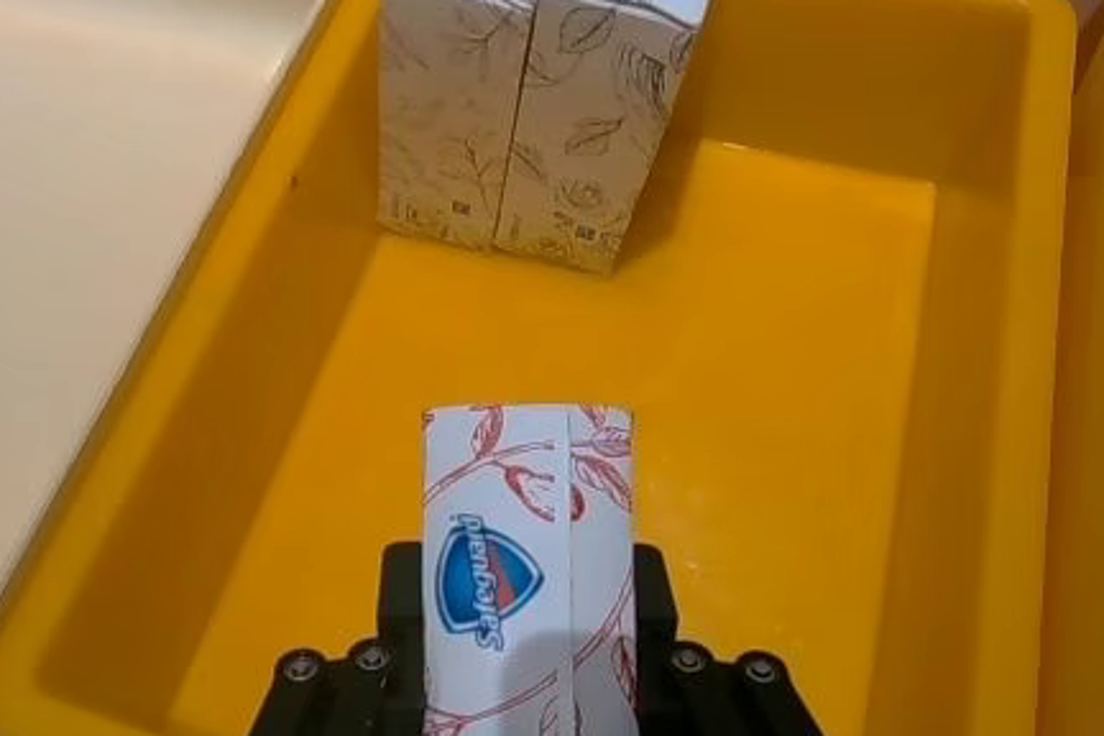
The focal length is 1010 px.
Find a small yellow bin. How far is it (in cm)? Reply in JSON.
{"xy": [803, 353], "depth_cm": 28.0}
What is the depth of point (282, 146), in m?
0.237
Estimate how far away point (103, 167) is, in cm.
33.6
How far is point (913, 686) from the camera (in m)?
0.206
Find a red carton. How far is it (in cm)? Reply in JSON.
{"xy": [530, 497], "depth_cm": 15.9}
